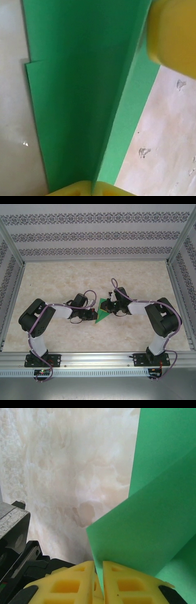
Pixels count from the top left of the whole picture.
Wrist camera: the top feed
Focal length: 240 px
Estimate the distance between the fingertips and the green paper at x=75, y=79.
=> Distance is 45 millimetres.
